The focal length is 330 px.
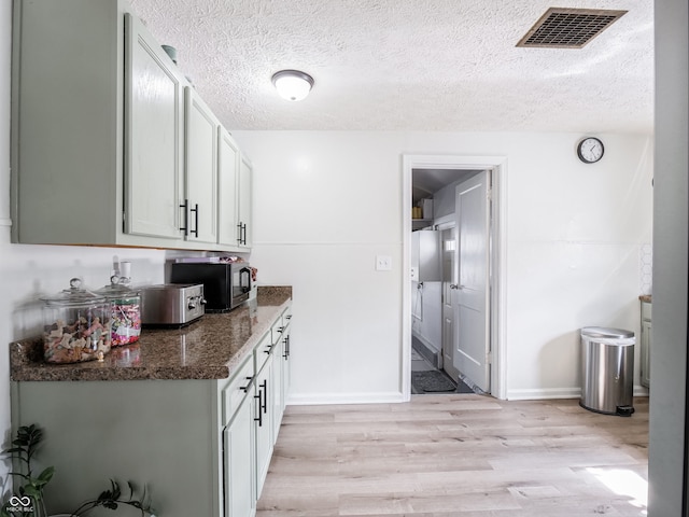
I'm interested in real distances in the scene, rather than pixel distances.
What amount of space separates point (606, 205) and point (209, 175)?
10.8 ft

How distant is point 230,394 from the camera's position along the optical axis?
1.18 m

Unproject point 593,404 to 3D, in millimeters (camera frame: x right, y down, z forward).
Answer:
(2043, 1196, 2740)

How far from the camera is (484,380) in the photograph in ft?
10.0

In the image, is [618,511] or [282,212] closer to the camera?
[618,511]

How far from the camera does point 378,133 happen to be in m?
2.89

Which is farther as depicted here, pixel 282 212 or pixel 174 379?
pixel 282 212

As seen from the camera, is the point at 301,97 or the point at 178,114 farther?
the point at 301,97

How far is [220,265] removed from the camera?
207 centimetres

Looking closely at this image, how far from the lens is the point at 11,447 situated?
3.44 feet

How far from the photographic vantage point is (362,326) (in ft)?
9.55

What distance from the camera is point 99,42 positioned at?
1075mm

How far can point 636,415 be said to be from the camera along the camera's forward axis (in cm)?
266

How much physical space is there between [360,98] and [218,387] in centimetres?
202

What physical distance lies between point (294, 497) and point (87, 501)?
1.05 meters

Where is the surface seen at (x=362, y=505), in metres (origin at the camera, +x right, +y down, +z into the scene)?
(0.09, 1.28, 1.73)

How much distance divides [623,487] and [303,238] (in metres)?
2.63

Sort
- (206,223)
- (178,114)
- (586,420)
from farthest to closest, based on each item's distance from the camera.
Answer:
(586,420), (206,223), (178,114)

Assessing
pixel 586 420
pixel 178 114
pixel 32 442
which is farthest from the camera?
pixel 586 420

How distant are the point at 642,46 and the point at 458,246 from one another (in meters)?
2.15

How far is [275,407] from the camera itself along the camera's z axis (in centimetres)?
202

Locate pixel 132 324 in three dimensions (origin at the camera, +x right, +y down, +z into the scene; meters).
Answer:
(-0.87, 0.27, 1.37)

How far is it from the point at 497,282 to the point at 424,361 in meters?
1.81
